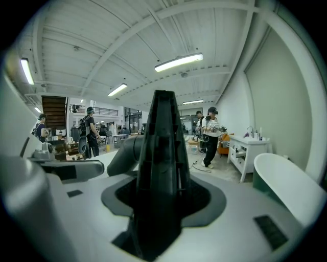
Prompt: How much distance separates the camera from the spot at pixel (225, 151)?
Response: Maybe 207.7 centimetres.

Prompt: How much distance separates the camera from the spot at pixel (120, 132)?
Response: Maybe 476.6 centimetres.

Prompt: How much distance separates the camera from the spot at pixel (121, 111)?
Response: Maybe 487.5 centimetres.

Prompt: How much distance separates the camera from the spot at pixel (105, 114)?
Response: Maybe 441.6 centimetres.

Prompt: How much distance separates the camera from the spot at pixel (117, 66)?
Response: Maybe 163.7 centimetres.

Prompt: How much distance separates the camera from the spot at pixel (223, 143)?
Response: Maybe 205.1 centimetres.

